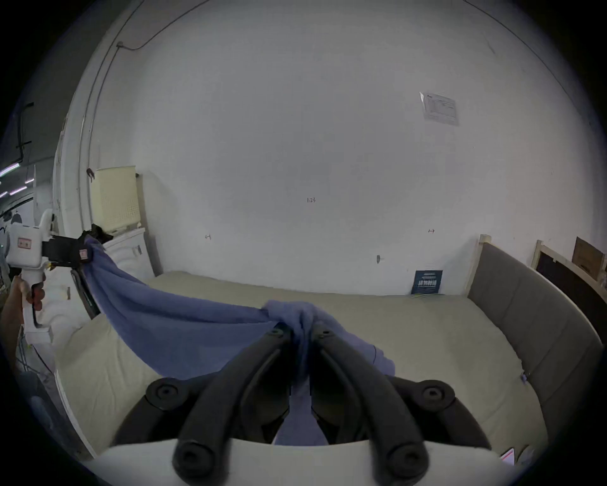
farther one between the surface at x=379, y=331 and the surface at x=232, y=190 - The surface at x=232, y=190
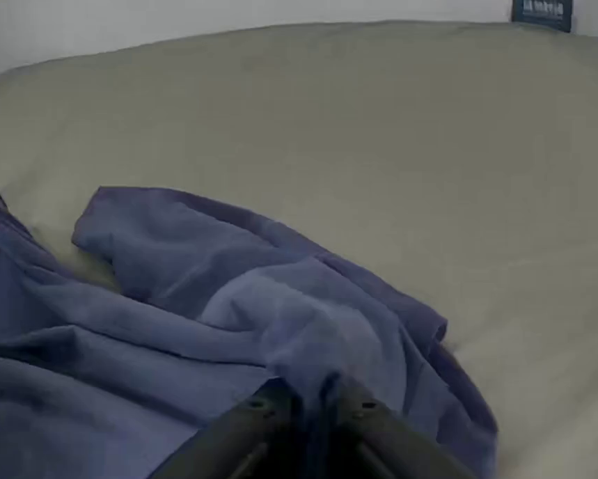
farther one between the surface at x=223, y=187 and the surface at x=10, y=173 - The surface at x=10, y=173
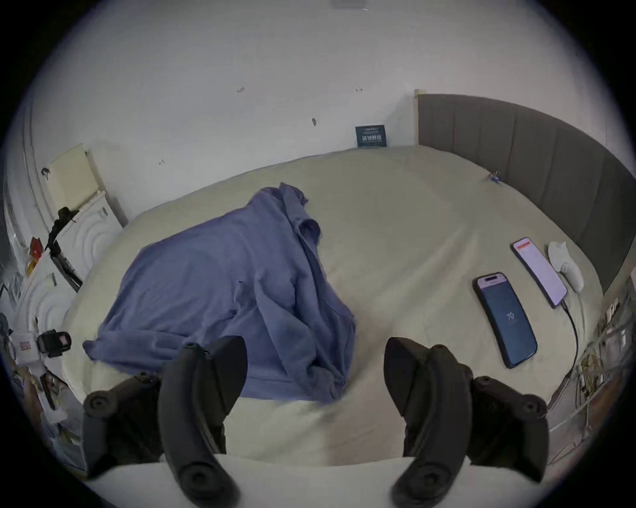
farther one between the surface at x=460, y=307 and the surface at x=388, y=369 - The surface at x=460, y=307
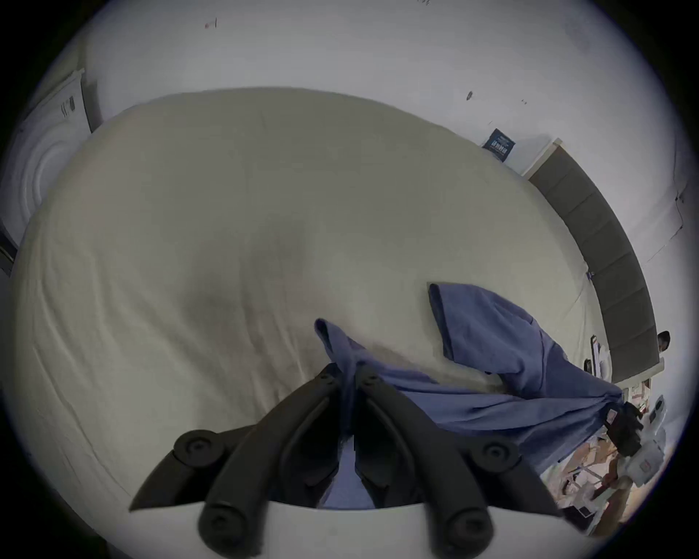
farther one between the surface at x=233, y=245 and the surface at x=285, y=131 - The surface at x=285, y=131
